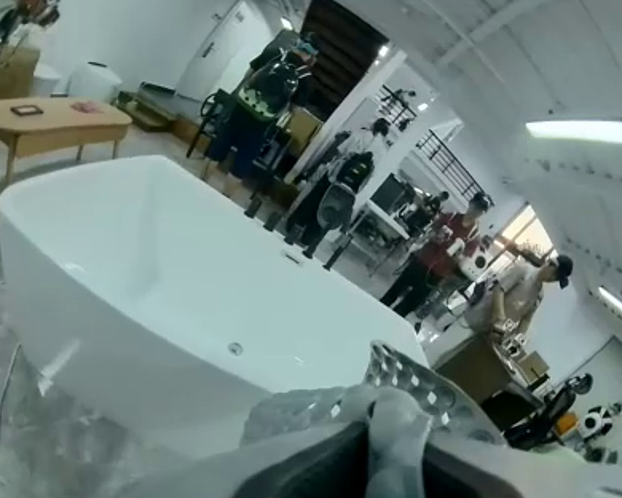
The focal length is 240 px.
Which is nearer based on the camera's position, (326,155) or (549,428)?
(549,428)

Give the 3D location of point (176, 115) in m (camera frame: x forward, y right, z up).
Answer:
(3.071, -1.813, 1.798)

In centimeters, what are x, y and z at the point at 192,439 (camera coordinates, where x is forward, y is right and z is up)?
(30.8, -21.1, -28.9)

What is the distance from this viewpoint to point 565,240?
2.798m

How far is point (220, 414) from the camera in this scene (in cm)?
36.0

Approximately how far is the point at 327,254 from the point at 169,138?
2.498m

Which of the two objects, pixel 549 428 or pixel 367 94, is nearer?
pixel 549 428

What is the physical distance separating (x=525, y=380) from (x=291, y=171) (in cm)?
341.7

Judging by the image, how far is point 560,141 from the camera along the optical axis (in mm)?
1733

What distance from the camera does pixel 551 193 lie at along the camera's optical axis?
8.188 ft

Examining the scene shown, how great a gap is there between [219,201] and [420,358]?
1114 millimetres

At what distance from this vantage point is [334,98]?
409.7 cm

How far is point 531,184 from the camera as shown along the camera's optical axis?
2.796m

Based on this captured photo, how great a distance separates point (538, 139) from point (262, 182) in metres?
3.380

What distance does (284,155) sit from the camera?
10.280ft

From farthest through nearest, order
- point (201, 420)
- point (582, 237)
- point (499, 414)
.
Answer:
point (582, 237) > point (499, 414) > point (201, 420)

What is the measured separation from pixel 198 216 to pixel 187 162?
2148mm

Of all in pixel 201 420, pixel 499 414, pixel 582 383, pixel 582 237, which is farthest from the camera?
pixel 582 237

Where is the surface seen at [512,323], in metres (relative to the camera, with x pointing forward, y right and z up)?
(1.277, 1.427, -0.474)

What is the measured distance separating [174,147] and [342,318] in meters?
2.954

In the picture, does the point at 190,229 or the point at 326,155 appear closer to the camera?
the point at 190,229

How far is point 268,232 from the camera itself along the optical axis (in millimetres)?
1034

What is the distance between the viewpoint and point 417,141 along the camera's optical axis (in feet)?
9.477
